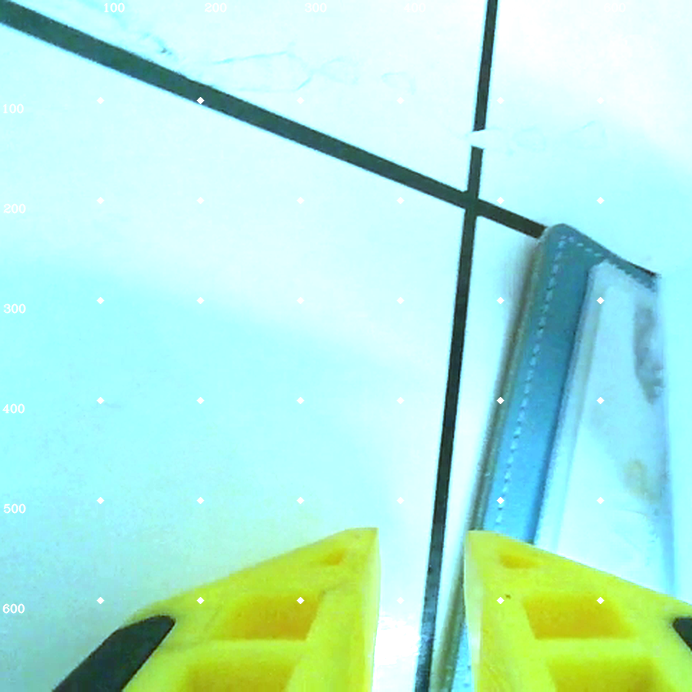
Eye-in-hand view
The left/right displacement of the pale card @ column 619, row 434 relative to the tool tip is 5 cm to the right.
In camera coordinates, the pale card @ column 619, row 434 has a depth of 13 cm.
